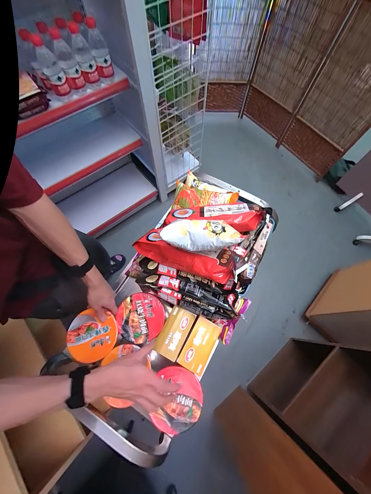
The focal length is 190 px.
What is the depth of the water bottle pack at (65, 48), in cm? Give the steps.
Endpoints: (31, 73), (108, 48)
True size ~ 30.0 cm
Size in the image = sqrt((108 - 31)**2 + (73 - 48)**2) = 81 px
Depth = focal length * true size / size in the image = 190 * 30.0 / 81 = 70.4 cm
